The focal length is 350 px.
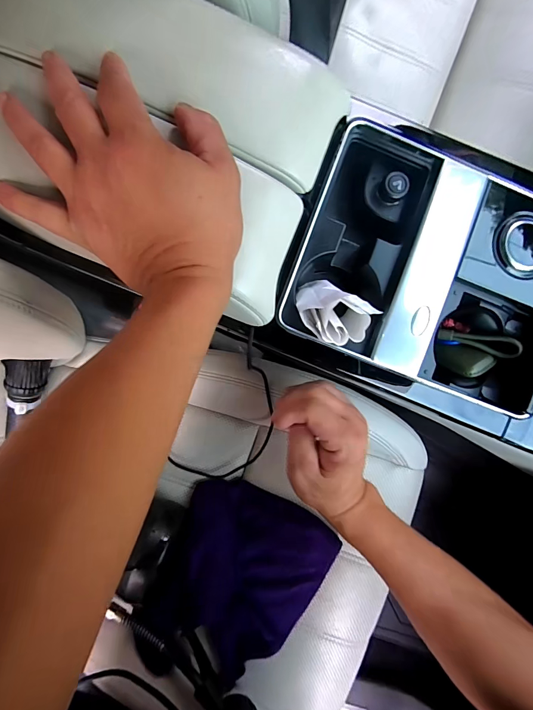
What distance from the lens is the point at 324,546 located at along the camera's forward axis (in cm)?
43.1

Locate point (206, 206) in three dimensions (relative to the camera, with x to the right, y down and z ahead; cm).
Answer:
(-3.7, -9.2, 21.5)

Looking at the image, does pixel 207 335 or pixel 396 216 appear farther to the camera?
pixel 396 216

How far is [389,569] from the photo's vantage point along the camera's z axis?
0.31m

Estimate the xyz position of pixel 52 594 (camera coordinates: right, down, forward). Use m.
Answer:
(-0.073, 0.082, 0.119)

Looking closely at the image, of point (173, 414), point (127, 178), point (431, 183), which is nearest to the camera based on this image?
point (173, 414)

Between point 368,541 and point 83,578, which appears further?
point 368,541

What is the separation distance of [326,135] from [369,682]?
3.271 feet

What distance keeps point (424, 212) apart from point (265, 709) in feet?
2.02

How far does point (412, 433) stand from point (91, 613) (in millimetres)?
411

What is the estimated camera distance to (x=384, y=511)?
0.34 meters

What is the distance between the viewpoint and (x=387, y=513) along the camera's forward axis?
0.34 metres

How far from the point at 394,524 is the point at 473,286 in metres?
0.24

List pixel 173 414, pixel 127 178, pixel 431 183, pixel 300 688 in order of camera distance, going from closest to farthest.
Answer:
pixel 173 414 → pixel 127 178 → pixel 431 183 → pixel 300 688

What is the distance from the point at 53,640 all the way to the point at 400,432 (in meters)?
0.40

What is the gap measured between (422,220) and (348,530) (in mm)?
298

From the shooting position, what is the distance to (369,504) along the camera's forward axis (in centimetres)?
33.9

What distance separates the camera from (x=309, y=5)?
13.68 inches

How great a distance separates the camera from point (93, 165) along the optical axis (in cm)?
21.2

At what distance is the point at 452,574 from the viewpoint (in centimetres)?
30.5

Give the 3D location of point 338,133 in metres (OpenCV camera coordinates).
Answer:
(0.065, -0.200, 0.314)

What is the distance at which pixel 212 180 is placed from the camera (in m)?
0.22

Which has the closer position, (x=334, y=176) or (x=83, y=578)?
(x=83, y=578)
